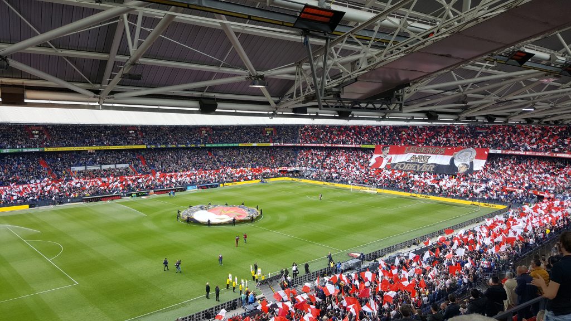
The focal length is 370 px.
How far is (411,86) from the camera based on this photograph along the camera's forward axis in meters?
17.3

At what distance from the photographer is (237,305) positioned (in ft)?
61.0

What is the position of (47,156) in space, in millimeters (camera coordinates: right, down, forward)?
(-34720, -609, 53188)

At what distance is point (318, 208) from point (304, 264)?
18.3 m

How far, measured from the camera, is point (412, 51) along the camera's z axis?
10.5 meters

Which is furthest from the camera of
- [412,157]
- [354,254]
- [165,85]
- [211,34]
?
[412,157]

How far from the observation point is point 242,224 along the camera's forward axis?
114 ft

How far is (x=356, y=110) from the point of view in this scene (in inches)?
633

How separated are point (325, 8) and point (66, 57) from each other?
1075 centimetres

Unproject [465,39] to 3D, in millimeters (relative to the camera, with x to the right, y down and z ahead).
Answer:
(4713, -3164, 9570)

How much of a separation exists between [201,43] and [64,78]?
6.38 m

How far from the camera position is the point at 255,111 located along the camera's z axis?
65.8 ft

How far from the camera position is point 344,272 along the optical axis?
22266 millimetres

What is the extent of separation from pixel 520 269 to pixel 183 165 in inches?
2335

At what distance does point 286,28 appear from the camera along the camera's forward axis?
10.7m

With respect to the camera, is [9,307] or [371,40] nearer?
[371,40]

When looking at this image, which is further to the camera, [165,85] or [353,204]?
[353,204]

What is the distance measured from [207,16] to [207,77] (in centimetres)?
532

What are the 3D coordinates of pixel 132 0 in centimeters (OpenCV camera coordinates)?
(-408, -428, 976)

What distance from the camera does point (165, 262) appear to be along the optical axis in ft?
75.9

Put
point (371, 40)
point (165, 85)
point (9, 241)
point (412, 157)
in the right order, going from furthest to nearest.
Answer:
point (412, 157) → point (9, 241) → point (165, 85) → point (371, 40)

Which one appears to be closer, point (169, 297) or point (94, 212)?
point (169, 297)

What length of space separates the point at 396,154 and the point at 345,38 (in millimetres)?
51548
